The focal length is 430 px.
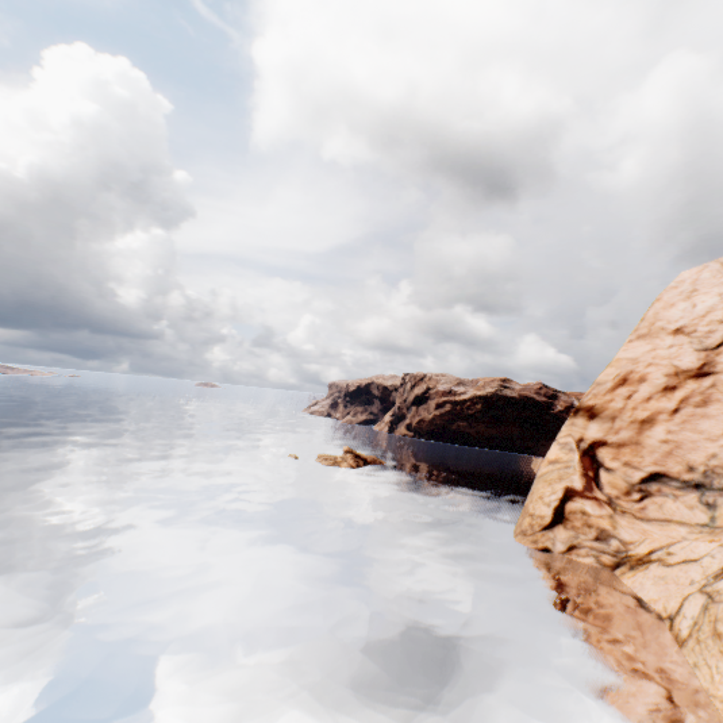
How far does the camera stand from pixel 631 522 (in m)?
32.7

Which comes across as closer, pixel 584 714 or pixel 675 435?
pixel 584 714

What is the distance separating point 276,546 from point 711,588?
77.0 feet

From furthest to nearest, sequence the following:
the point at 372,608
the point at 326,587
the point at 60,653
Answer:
the point at 326,587, the point at 372,608, the point at 60,653

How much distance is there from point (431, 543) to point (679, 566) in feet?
49.2

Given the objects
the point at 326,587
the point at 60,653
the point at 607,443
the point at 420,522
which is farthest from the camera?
the point at 607,443

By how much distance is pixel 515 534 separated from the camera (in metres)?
34.2

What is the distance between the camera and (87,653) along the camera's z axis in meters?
16.5

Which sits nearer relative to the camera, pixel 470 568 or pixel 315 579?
pixel 315 579

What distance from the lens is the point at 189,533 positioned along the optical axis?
95.6 feet

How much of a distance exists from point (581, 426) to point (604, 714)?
29.5 meters

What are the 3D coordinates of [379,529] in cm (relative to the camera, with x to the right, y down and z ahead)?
(144, 1270, 3308)

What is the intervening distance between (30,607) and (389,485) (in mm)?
33882

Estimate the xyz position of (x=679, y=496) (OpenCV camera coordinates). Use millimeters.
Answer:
(25625, 10921, 33871)

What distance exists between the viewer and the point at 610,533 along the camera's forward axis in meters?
30.7

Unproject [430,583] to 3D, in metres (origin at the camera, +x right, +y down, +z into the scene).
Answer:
(3.97, 12.52, 24.63)

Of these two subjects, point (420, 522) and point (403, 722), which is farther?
point (420, 522)

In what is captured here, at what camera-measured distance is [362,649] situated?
17976 millimetres

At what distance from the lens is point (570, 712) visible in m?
15.2

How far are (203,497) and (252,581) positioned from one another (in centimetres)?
1616

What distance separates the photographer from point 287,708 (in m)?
14.5

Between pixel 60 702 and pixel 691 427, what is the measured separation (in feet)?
141

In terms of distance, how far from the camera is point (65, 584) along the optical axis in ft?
69.8
